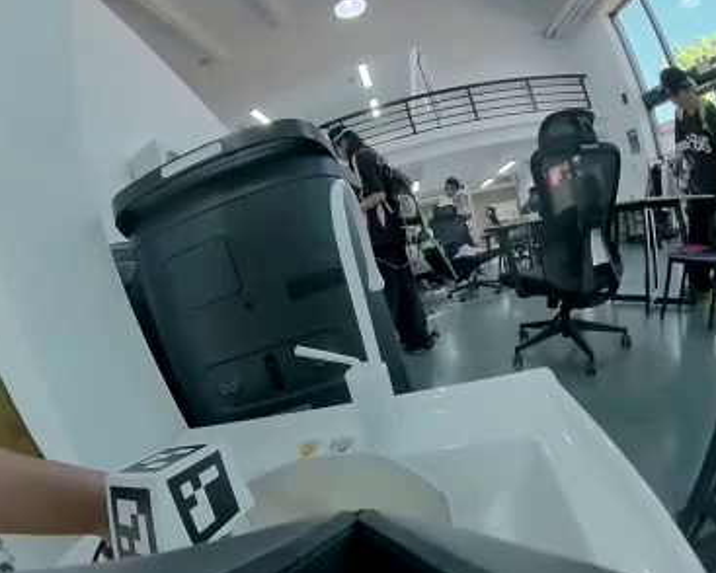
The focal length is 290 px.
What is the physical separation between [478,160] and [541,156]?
15.390ft

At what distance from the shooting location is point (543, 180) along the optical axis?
110.1 centimetres

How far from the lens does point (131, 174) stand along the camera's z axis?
1.610 m

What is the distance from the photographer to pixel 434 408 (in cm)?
38.6

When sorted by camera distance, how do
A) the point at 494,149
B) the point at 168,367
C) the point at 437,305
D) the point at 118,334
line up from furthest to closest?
the point at 494,149, the point at 437,305, the point at 168,367, the point at 118,334

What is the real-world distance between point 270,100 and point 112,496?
625.1 cm

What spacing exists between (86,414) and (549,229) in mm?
1564

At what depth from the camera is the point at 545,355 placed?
56.06 inches

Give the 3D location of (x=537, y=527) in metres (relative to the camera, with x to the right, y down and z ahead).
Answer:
(0.176, 0.217, 0.190)

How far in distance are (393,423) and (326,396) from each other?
11.22 inches

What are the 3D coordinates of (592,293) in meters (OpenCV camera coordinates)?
(1.053, -0.025, 1.145)

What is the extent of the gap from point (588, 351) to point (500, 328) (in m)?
0.835

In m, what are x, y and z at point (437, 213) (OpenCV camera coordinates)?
(0.953, -0.904, 3.583)

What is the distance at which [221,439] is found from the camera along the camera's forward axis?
1.459ft

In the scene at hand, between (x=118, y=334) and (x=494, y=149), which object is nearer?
(x=118, y=334)

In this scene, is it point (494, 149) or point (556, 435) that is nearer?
point (556, 435)

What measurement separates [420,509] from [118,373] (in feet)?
1.806

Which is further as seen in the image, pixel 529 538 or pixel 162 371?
pixel 162 371

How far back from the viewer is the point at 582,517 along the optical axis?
16.0 centimetres

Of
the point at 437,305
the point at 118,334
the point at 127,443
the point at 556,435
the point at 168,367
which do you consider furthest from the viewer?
the point at 437,305

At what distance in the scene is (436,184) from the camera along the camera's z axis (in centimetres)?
528.3

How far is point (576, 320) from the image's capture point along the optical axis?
4.597 feet

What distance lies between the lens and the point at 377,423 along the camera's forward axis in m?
0.342
